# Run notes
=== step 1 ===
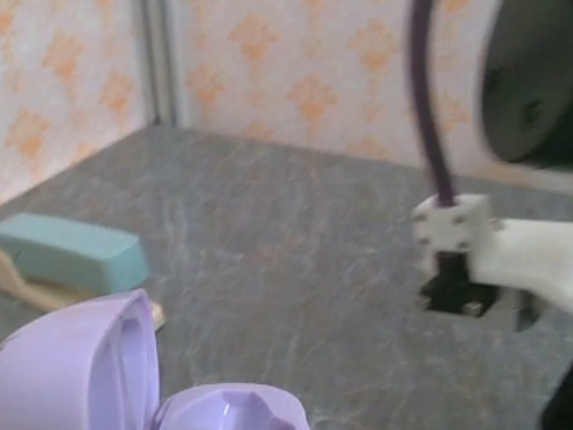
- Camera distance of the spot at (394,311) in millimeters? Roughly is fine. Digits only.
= 431
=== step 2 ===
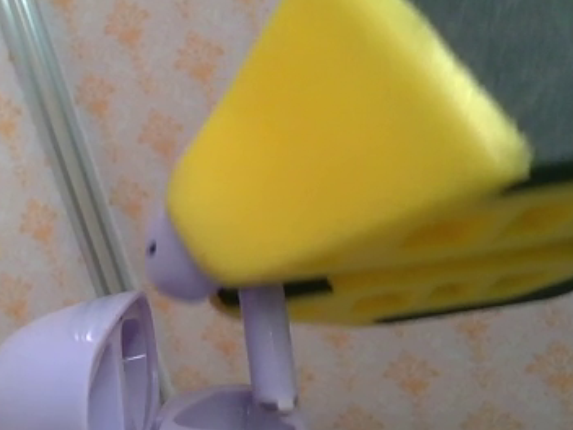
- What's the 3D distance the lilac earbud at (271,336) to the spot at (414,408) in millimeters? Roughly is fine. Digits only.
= 643
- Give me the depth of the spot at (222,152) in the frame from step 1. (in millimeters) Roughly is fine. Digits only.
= 680
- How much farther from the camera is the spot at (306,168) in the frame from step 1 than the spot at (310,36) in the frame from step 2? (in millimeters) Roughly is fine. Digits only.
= 570
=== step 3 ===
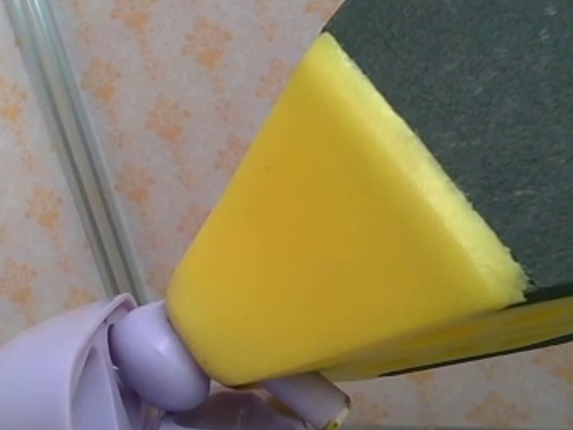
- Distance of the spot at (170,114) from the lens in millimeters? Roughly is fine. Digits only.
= 699
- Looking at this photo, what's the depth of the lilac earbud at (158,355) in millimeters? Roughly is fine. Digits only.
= 75
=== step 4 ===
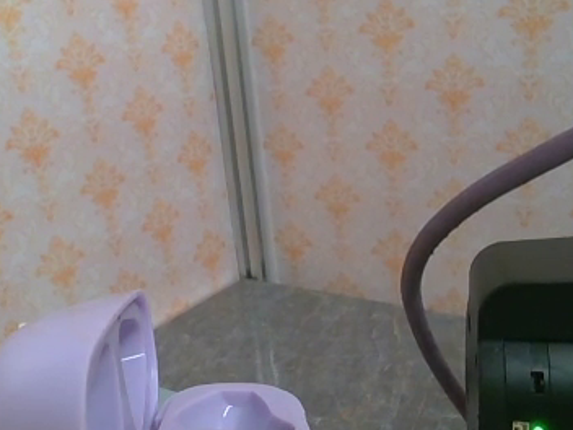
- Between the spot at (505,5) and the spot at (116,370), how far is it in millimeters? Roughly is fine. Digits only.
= 615
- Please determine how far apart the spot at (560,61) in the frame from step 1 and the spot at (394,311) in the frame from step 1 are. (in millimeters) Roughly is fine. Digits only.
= 306
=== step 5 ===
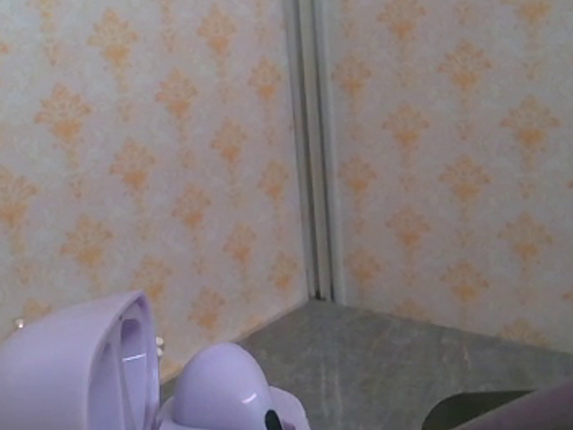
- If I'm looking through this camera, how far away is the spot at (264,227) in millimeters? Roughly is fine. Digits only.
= 819
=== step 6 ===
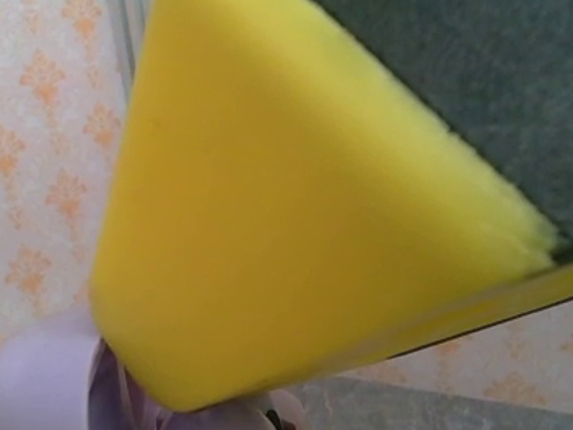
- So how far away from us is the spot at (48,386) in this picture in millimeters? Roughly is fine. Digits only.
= 56
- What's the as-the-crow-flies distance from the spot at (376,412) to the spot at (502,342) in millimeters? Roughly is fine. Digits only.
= 153
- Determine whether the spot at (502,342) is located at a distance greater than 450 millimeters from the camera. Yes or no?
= Yes
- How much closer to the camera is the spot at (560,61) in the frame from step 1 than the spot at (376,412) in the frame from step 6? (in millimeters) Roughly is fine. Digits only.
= 468
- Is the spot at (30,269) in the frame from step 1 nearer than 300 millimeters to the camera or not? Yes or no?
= No
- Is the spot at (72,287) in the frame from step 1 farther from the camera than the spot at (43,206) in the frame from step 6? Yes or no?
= No
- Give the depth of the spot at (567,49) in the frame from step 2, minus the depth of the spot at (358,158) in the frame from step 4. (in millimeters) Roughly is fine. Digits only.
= -672
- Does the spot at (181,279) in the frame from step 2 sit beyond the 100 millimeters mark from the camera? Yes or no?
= No
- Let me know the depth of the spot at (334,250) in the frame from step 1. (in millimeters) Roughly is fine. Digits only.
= 503
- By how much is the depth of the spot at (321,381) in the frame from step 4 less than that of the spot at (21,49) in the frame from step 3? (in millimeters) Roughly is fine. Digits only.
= 161
